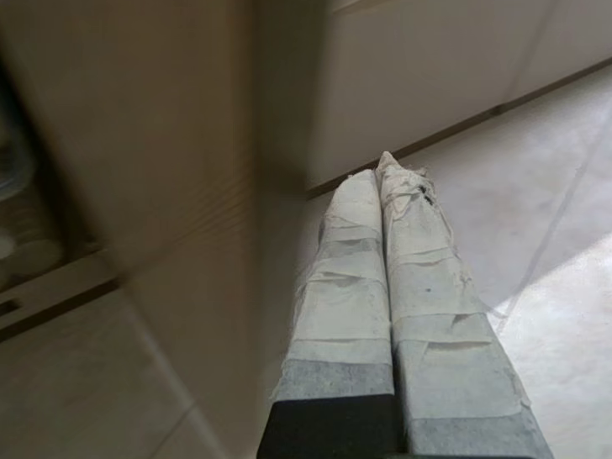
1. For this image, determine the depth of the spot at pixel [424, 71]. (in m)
0.916 m from the camera.
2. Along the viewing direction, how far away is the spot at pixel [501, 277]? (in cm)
I'd estimate 100.8 cm.
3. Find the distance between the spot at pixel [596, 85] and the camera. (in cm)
About 130.5 cm from the camera.
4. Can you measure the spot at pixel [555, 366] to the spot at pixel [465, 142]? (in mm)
The distance is about 513 mm.
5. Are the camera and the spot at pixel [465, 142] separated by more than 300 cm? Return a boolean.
False
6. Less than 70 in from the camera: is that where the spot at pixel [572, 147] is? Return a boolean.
True
